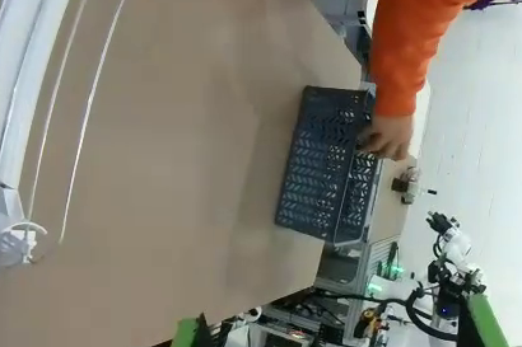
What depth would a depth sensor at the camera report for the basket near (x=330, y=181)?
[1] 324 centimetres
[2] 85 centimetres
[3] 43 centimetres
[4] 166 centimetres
[2]
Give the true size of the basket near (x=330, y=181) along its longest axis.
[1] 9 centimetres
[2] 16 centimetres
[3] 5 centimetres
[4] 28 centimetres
[4]
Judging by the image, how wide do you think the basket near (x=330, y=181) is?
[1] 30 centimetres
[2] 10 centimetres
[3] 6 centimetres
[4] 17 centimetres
[4]
